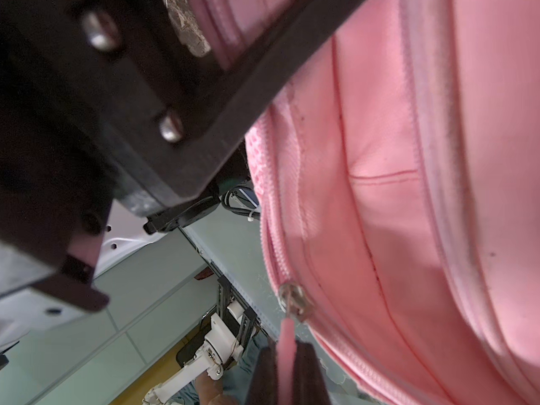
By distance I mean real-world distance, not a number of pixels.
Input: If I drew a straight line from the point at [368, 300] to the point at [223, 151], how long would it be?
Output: approx 0.096 metres
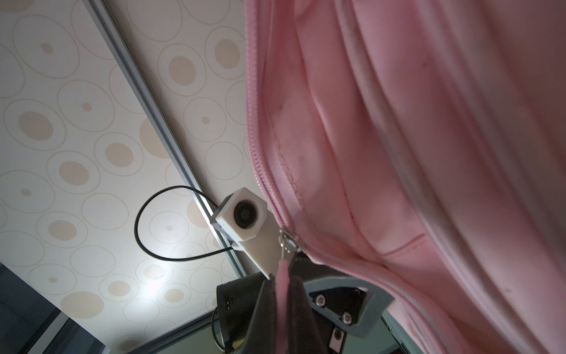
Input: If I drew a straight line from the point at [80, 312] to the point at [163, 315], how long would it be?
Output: approx 0.229 metres
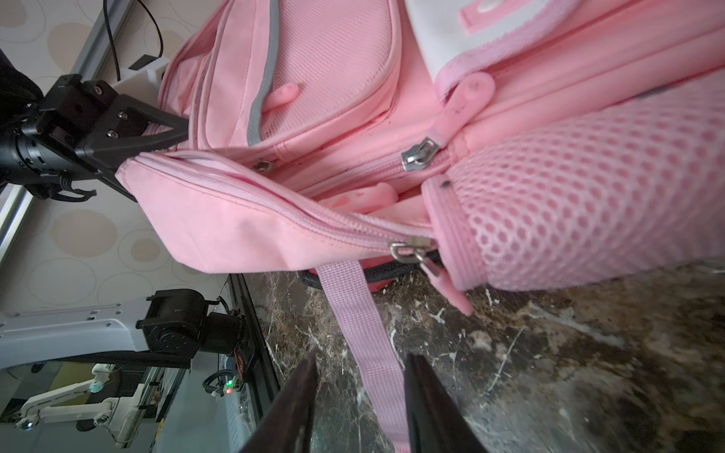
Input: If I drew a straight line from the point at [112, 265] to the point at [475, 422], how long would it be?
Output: approx 0.813 metres
